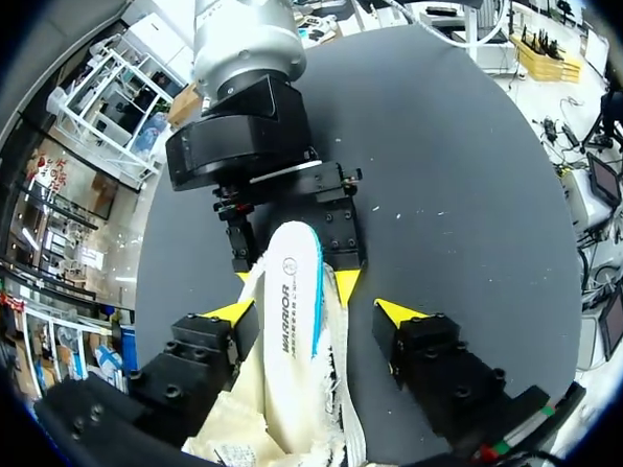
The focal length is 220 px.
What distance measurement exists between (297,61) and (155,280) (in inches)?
15.38

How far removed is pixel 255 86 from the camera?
117 millimetres

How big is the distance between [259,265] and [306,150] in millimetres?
96

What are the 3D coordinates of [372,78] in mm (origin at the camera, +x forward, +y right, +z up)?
(247, 85, 217)

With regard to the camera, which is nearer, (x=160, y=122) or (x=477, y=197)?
(x=477, y=197)

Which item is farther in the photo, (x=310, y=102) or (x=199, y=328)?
(x=310, y=102)

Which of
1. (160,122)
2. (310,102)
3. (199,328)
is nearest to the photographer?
(199,328)

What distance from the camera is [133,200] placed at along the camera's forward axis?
8.232 feet

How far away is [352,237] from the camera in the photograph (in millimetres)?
149

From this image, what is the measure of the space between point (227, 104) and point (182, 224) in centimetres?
25.3

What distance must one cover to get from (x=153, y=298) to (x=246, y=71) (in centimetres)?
37.7

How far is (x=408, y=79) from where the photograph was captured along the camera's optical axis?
0.726 ft

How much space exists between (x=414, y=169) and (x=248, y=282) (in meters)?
0.179

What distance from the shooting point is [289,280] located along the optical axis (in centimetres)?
14.9

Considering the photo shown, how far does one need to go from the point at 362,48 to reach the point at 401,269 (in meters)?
0.379

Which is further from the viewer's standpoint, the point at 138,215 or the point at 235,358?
the point at 138,215

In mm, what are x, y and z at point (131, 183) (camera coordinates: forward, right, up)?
(2345, -2621, 683)

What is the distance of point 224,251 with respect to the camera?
254 mm

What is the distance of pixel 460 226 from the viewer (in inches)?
6.08

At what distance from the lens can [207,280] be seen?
25.3 centimetres

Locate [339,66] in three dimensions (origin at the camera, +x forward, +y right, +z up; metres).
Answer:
(0.287, 0.045, 0.276)

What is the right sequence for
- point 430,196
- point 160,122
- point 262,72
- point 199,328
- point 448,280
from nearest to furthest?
point 199,328
point 262,72
point 448,280
point 430,196
point 160,122

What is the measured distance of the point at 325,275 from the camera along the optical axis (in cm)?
15.2
